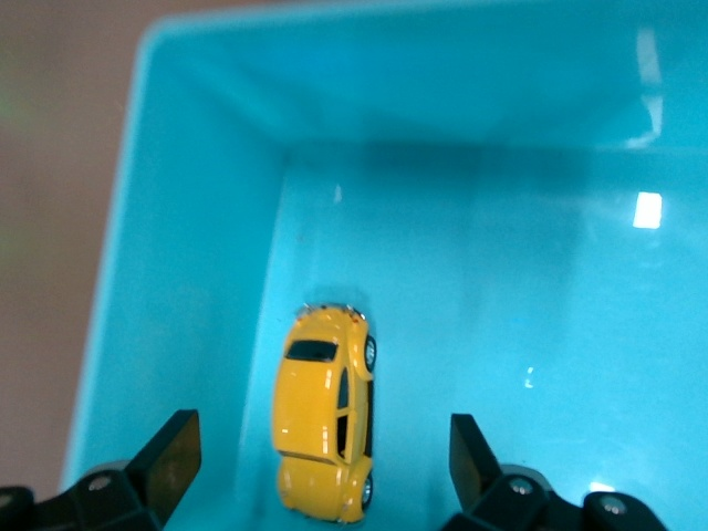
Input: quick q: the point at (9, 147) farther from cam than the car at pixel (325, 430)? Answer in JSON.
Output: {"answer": true}
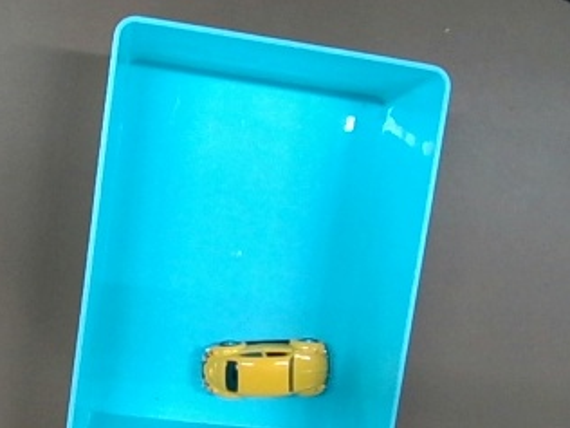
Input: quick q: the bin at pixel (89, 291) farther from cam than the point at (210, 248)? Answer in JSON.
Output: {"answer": false}
